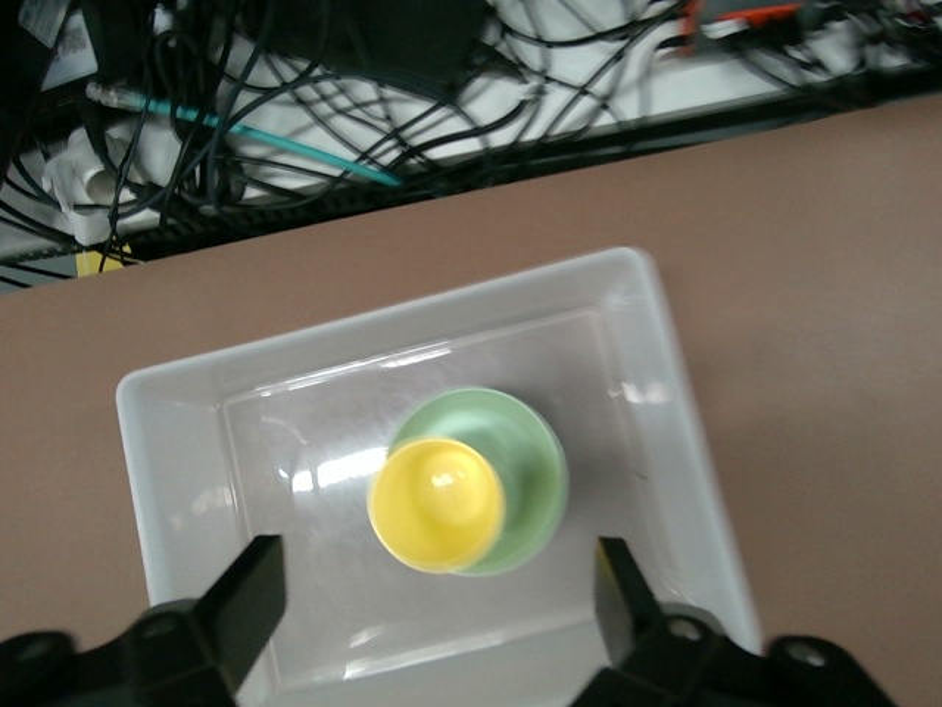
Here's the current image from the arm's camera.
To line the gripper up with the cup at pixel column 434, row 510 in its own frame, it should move 0.5 in to the left and 1.4 in down.
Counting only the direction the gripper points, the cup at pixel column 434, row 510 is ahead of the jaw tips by 5.9 in.
